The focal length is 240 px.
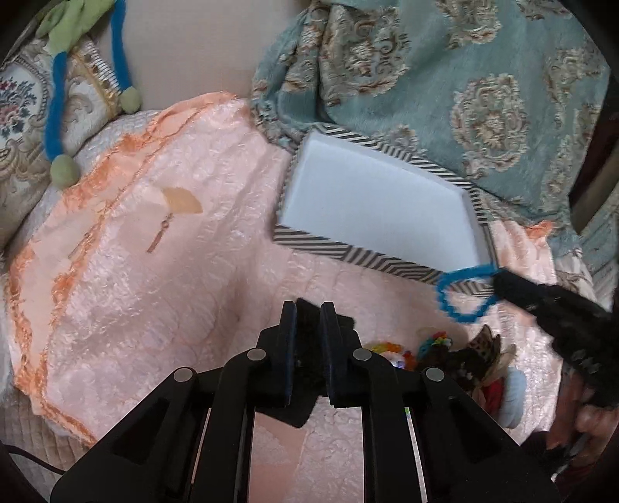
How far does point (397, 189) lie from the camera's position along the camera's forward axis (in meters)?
0.351

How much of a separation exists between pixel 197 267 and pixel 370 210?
22.9cm

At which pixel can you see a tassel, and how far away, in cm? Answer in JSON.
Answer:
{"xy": [156, 240], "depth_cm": 23.5}

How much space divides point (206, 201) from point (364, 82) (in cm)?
34.0

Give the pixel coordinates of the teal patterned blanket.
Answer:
[484, 97]

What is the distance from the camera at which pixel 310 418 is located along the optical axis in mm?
169

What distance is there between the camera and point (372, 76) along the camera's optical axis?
326mm

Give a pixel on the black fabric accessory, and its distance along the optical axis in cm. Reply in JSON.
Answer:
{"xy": [306, 406], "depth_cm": 15.8}

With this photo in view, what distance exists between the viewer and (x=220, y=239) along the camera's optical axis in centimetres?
22.7

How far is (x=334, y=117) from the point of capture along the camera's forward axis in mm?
381

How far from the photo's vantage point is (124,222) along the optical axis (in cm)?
23.1

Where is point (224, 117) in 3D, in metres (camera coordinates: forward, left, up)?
(0.363, 0.149, 0.245)

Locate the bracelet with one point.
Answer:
[464,294]

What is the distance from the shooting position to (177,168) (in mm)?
290

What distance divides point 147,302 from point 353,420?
0.216 meters

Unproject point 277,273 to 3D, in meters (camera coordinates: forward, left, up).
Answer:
(0.241, 0.029, -0.021)

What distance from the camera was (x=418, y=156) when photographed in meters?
0.385

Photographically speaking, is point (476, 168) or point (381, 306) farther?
point (476, 168)

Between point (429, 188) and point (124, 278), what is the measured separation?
47.1cm

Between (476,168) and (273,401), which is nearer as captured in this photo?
(273,401)

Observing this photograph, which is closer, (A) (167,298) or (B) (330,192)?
(A) (167,298)
